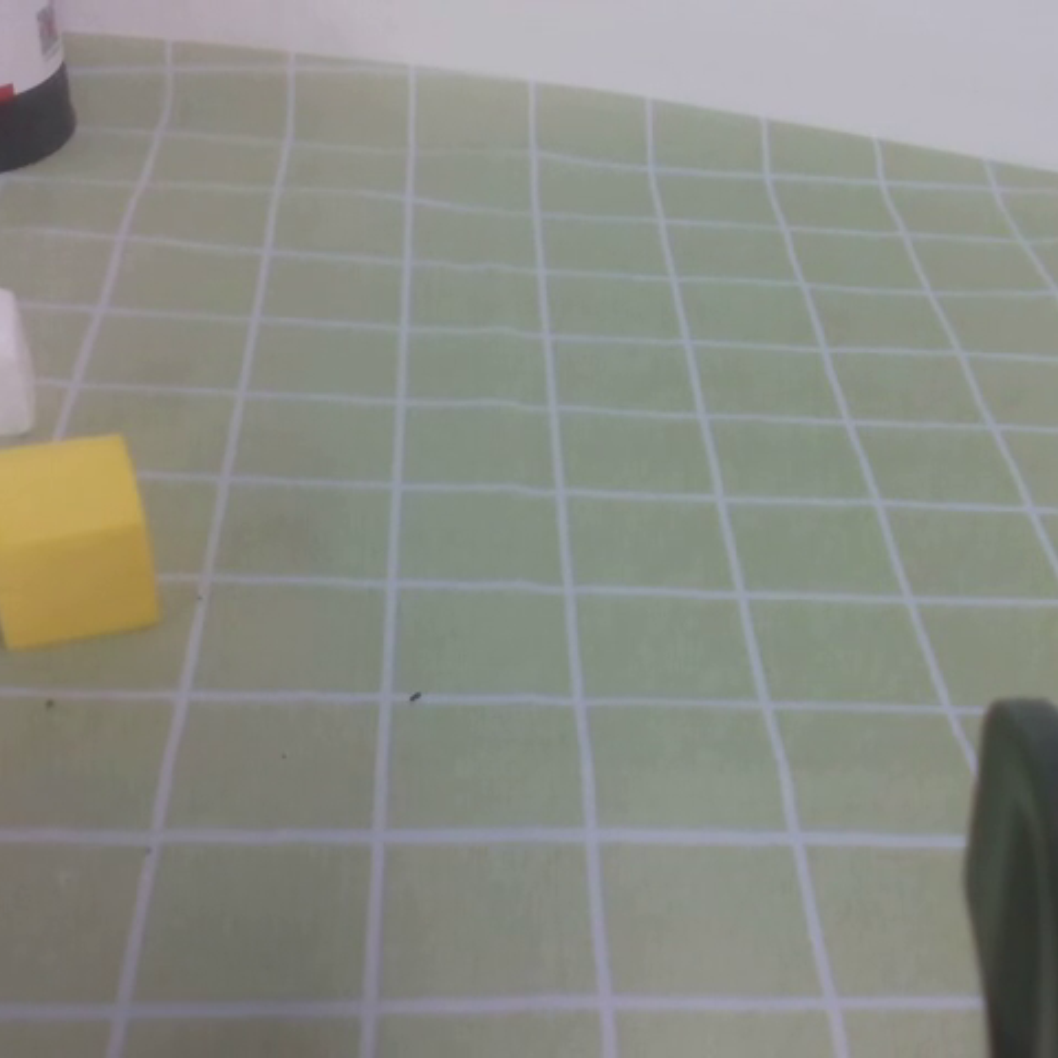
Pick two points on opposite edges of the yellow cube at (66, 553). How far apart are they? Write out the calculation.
True size ≈ 4.8 cm
Edge pixels: (46, 444), (81, 634)
Size in the image = √((81 - 46)² + (634 - 444)²) = 193 px
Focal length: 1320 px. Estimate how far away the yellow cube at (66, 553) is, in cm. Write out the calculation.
Distance = focal length · true size / size in the image = 1320 · 4.8 / 193 = 32.8 cm
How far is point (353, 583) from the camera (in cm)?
35.8
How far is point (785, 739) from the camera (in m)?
0.338
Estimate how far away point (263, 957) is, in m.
0.276
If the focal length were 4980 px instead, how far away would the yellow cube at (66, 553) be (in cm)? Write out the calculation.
Distance = focal length · true size / size in the image = 4980 · 4.8 / 193 = 123.9 cm
